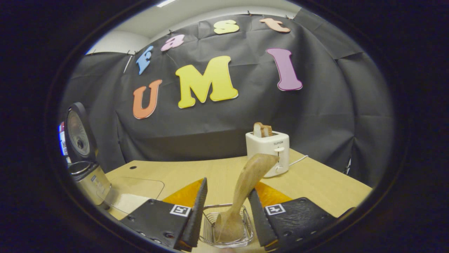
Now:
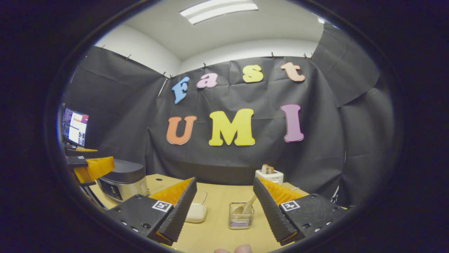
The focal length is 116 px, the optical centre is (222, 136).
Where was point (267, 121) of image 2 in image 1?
[250, 66]
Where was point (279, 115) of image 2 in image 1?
[265, 59]
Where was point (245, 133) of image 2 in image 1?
[223, 83]
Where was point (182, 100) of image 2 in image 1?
[146, 68]
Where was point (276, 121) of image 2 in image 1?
[263, 66]
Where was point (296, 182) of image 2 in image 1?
[303, 146]
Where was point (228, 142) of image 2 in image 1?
[203, 99]
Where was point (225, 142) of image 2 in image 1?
[198, 100]
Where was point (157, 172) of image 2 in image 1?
[134, 158]
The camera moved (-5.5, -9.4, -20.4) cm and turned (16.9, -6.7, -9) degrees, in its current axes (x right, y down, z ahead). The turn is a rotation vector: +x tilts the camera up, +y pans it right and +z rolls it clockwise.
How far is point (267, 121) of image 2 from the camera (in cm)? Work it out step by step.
In image 1: (250, 66)
Lens distortion: too large to triangulate
Depth ≈ 76.2 cm
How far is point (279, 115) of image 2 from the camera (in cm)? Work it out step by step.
In image 1: (265, 59)
Lens distortion: too large to triangulate
Depth ≈ 73.6 cm
